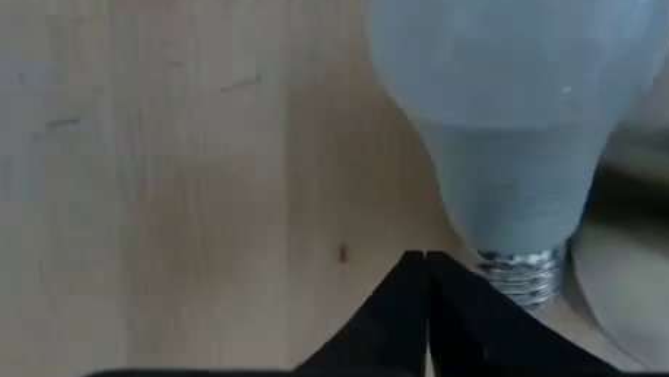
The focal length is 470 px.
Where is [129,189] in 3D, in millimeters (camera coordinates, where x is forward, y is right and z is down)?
(129, -53, 0)

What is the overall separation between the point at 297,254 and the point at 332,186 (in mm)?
21

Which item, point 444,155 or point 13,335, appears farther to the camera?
point 13,335

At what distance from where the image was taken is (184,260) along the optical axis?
0.132 m

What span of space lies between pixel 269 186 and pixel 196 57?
3.8 centimetres

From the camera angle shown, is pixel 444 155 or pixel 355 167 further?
pixel 355 167

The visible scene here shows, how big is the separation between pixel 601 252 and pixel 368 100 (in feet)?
0.232

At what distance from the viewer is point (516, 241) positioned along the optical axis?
98mm

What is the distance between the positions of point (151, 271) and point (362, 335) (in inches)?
3.34

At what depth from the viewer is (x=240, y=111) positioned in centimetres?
12.6

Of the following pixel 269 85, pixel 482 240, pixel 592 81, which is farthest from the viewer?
pixel 269 85

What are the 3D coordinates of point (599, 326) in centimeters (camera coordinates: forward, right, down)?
(11.8, 6.9, 3.6)

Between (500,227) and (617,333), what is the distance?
0.053 metres

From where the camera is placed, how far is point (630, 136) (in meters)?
0.110

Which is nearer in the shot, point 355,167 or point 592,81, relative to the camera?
point 592,81

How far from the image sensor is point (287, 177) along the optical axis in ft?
0.421

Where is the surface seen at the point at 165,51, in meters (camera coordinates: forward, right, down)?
(0.123, -0.042, -0.034)

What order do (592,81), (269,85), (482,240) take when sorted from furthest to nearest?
1. (269,85)
2. (482,240)
3. (592,81)

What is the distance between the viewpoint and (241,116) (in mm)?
126

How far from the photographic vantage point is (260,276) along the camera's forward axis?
13.3 centimetres

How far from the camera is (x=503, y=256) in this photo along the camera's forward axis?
10.2cm

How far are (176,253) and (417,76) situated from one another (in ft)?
0.271

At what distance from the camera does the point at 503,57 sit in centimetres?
7.9
